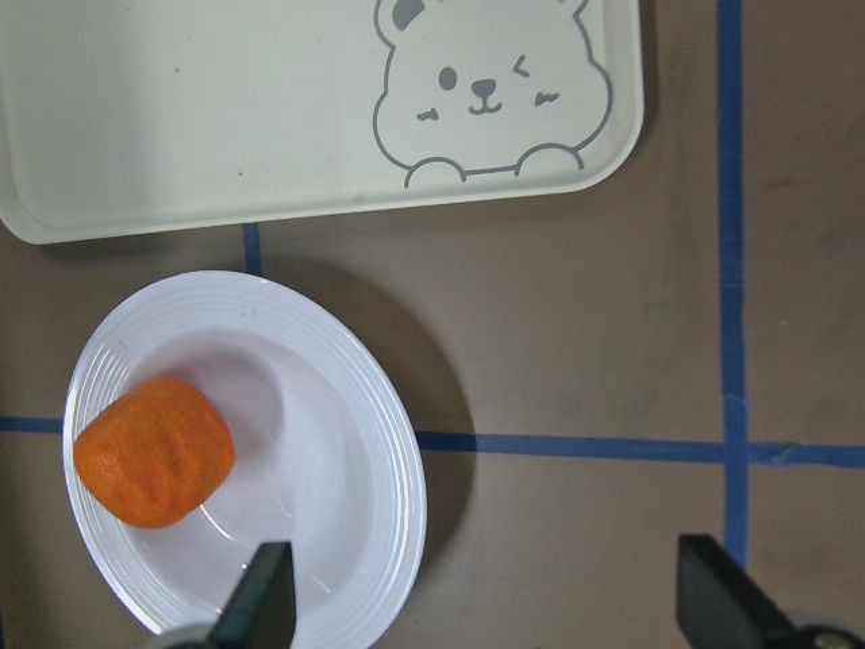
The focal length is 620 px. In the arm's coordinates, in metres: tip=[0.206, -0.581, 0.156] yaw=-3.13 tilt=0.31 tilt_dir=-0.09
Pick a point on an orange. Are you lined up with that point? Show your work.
Orange: at (157, 452)
Going straight down, the gripper lands at: (557, 424)
Offset right in the picture: about -0.188 m
Offset up in the picture: about -0.011 m
Picture right, in the arm's axes = (cos(yaw), sin(yaw)) = (cos(-3.13), sin(-3.13)) = (-1.000, -0.012)
Picture up, in the arm's axes = (-sin(yaw), cos(yaw)) = (0.012, -1.000)
Move = offset right * picture right + offset up * picture up = -0.188 * (-1.000, -0.012) + (-0.011) * (0.012, -1.000) = (0.188, 0.013) m
Target = tip + move = (0.206, -0.581) + (0.188, 0.013) = (0.394, -0.568) m
Distance to move = sqrt(0.188^2 + 0.013^2) = 0.188 m
Lined up (within 0.02 m)? 0.188 >= 0.02, so no
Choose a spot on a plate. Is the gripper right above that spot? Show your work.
Plate: at (326, 479)
Going straight down, the gripper lands at: (557, 424)
Offset right in the picture: about -0.125 m
Offset up in the picture: about -0.037 m
Picture right, in the arm's axes = (cos(yaw), sin(yaw)) = (cos(-3.13), sin(-3.13)) = (-1.000, -0.012)
Picture up, in the arm's axes = (-sin(yaw), cos(yaw)) = (0.012, -1.000)
Move = offset right * picture right + offset up * picture up = -0.125 * (-1.000, -0.012) + (-0.037) * (0.012, -1.000) = (0.125, 0.038) m
Target = tip + move = (0.206, -0.581) + (0.125, 0.038) = (0.331, -0.543) m
Distance to move = sqrt(0.125^2 + 0.038^2) = 0.131 m
Lined up (within 0.02 m)? 0.131 >= 0.02, so no
